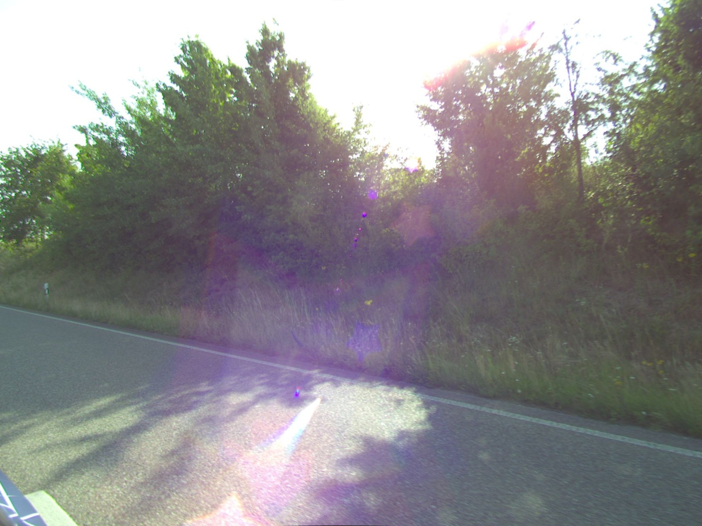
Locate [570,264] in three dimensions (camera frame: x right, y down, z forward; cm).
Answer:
(437, 4, 883)

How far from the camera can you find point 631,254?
8.28 m

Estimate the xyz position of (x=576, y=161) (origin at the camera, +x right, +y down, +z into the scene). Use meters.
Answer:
(4.86, -2.13, 9.54)

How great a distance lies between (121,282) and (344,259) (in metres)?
13.5

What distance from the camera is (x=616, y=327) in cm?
706

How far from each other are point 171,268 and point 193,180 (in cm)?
550

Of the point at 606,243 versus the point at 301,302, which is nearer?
the point at 606,243

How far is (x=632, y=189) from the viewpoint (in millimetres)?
9706

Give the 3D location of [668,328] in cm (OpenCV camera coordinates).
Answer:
(473, 95, 665)

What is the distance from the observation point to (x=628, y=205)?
29.2 feet

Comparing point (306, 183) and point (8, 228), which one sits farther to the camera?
point (8, 228)

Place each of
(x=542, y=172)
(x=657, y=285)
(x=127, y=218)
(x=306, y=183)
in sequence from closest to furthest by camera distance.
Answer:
(x=657, y=285) < (x=542, y=172) < (x=306, y=183) < (x=127, y=218)

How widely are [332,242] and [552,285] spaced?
6.52m

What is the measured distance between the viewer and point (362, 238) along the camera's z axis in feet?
44.8

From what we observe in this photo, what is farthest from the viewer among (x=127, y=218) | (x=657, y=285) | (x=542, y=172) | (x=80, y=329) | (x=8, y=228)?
(x=8, y=228)

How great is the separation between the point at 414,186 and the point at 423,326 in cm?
527

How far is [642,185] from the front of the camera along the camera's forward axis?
8649 mm

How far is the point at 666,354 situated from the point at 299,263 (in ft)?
31.1

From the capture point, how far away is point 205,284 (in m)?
16.3

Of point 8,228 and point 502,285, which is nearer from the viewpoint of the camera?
point 502,285

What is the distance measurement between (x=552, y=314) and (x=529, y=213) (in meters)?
3.63

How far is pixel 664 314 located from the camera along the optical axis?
7063 millimetres

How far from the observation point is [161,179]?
1497cm
